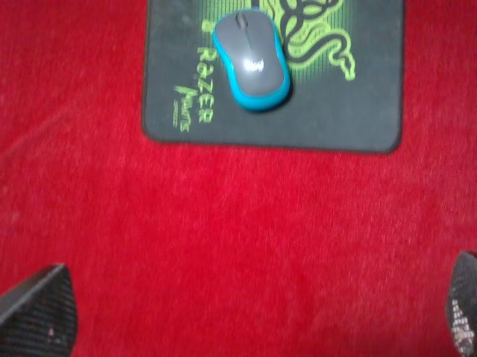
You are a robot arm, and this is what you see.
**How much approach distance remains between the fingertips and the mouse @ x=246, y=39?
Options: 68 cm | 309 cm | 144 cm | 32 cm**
32 cm

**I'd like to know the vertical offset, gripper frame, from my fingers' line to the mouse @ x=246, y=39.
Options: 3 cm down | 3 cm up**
3 cm up

